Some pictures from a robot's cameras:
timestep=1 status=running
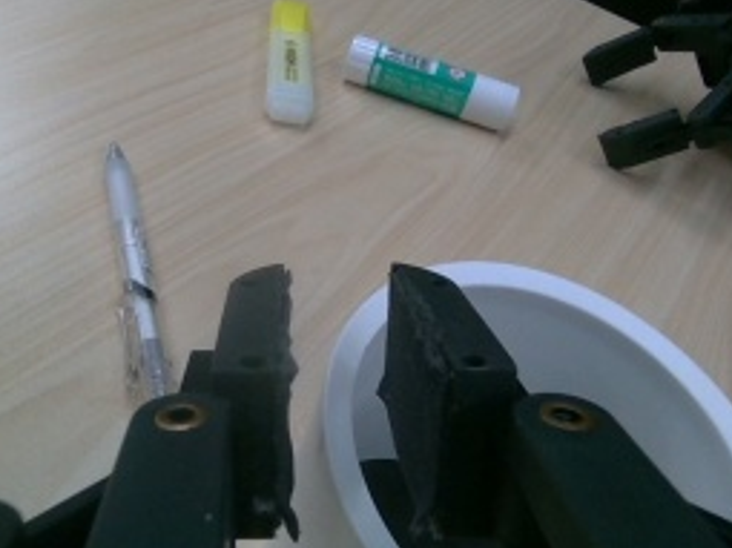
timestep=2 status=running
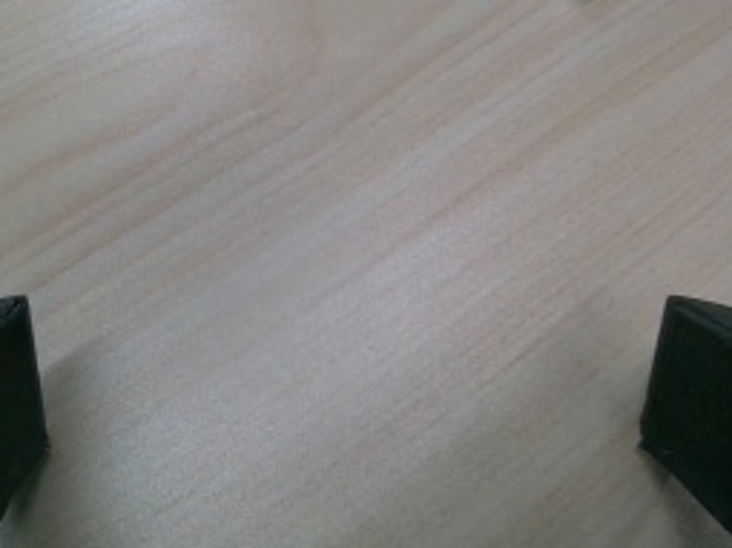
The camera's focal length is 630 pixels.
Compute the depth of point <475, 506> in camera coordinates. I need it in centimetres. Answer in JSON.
{"estimate_cm": 9.7}

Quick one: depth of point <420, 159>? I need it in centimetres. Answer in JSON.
{"estimate_cm": 12.6}

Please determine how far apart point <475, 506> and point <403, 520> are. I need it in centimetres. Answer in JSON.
{"estimate_cm": 1.1}

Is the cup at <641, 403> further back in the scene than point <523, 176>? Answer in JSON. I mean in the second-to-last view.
{"estimate": false}

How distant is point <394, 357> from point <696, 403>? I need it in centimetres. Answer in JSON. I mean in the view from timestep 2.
{"estimate_cm": 4.3}

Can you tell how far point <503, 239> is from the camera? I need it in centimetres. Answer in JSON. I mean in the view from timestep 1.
{"estimate_cm": 30.9}

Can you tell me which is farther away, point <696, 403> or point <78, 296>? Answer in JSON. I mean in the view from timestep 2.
{"estimate": "point <78, 296>"}

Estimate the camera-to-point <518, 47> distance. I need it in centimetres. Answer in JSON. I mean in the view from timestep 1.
{"estimate_cm": 45.6}

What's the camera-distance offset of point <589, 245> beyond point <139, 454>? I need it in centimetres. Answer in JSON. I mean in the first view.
{"estimate_cm": 26.1}

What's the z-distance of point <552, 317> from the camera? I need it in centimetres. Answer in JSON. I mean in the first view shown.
{"estimate_cm": 15.1}

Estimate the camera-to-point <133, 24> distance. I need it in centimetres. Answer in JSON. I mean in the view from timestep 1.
{"estimate_cm": 35.4}

